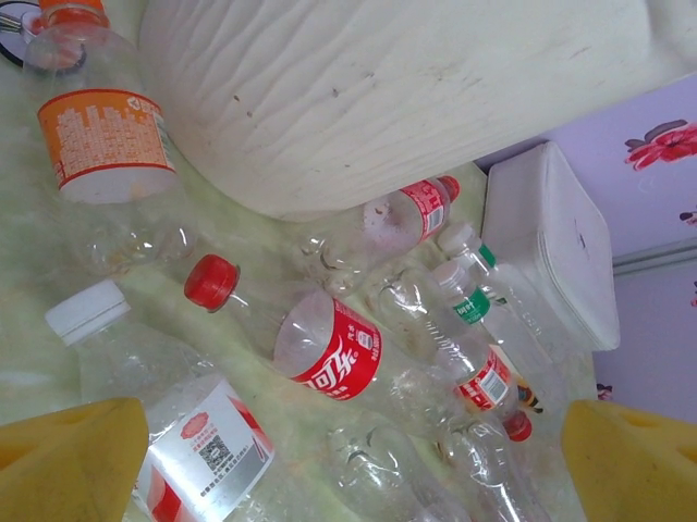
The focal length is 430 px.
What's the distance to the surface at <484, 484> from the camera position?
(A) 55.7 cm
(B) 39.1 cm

B

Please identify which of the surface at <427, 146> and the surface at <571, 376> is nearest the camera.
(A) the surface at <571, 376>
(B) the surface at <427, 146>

B

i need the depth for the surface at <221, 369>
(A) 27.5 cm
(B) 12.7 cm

A

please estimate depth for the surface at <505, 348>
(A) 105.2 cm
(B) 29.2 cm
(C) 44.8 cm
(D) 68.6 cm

C

